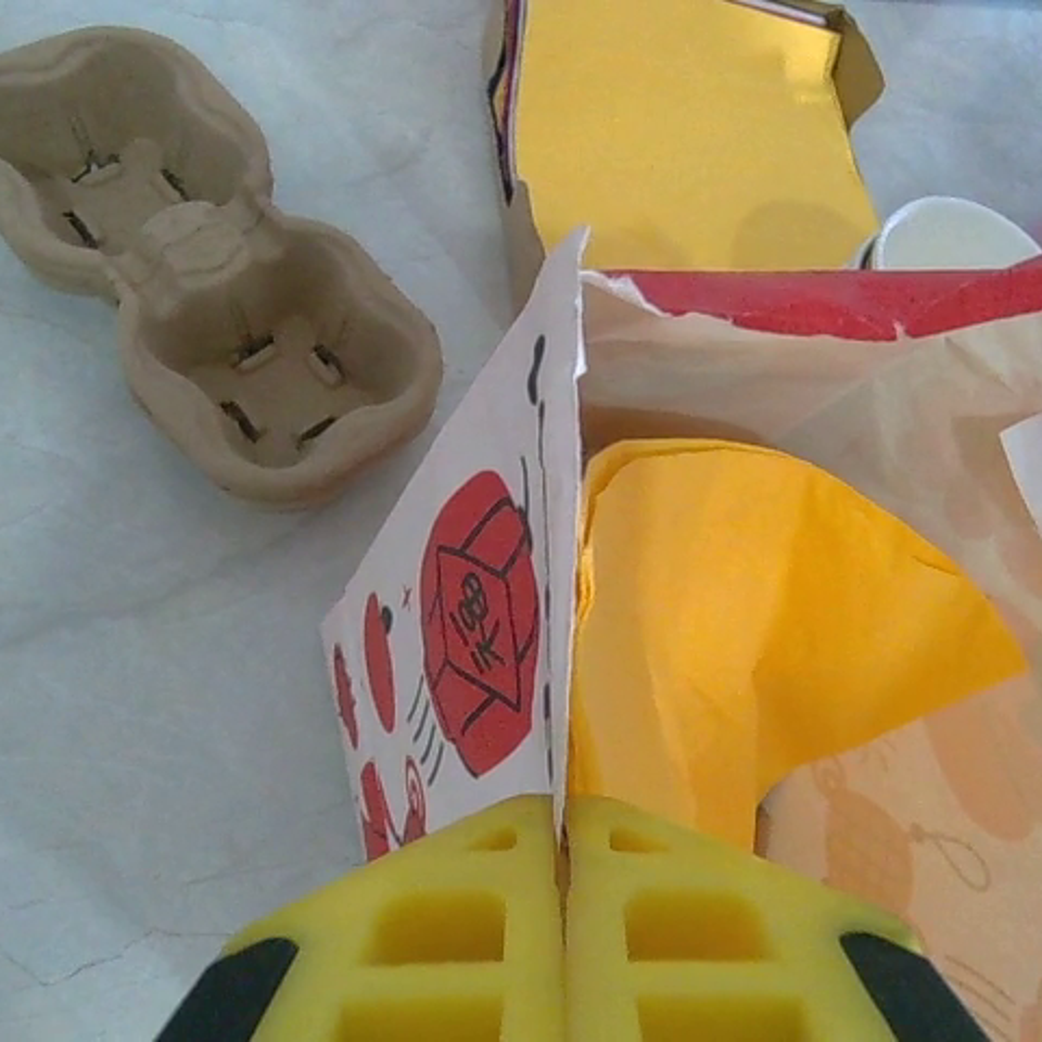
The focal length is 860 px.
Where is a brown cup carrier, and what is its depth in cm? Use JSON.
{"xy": [276, 357], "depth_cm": 36.1}
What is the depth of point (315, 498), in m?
0.316
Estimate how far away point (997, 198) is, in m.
0.555
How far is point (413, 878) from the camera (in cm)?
7.3
